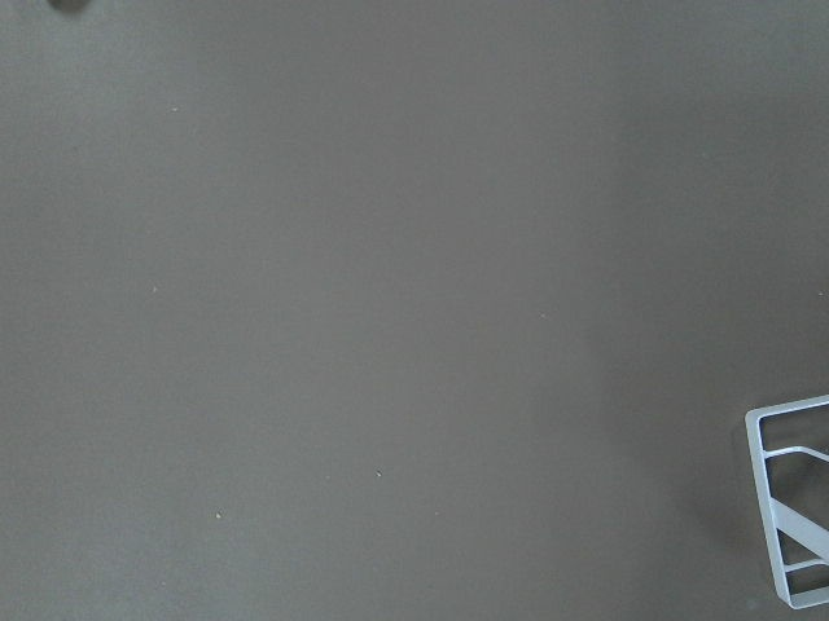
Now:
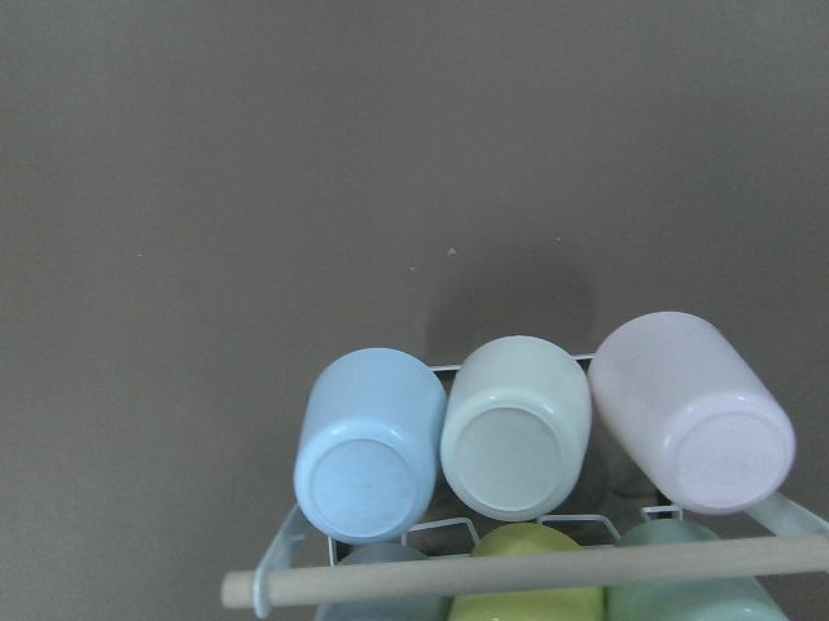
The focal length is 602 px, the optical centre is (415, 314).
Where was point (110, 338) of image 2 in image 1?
[526, 403]
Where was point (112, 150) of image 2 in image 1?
[503, 210]
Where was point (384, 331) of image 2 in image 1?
[803, 359]
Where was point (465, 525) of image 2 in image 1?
out of view
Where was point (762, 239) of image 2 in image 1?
out of view
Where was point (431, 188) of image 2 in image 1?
out of view
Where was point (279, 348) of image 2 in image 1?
[700, 390]
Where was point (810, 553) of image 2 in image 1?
out of view
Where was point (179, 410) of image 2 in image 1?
[605, 467]
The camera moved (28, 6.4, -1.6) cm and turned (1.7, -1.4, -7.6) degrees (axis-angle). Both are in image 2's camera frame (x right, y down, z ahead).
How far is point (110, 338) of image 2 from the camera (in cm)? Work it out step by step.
Same point in image 1: (526, 403)
Lens distortion: small
With the camera's turn undone = (526, 403) rotated by (-1.7, 1.4, 7.6) degrees = (528, 437)
Disparity in x = 528 - 110 = 418 px
Pixels from centre = 528 - 415 = 113 px
Depth = (focal length × move right - pixels from centre × move ahead) / disparity = (602 × 28 - 113 × (-1.6)) / 418 = (16856 - (-180.8)) / 418 = 17036.8 / 418 = 40.8 cm
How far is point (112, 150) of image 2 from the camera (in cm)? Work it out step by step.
Same point in image 1: (503, 210)
Lens distortion: small
With the camera's turn undone = (503, 210) rotated by (-1.7, 1.4, 7.6) degrees = (529, 241)
Disparity in x = 529 - 112 = 417 px
Pixels from centre = 529 - 415 = 114 px
Depth = (focal length × move right - pixels from centre × move ahead) / disparity = (602 × 28 - 114 × (-1.6)) / 417 = (16856 - (-182.4)) / 417 = 17038.4 / 417 = 40.9 cm
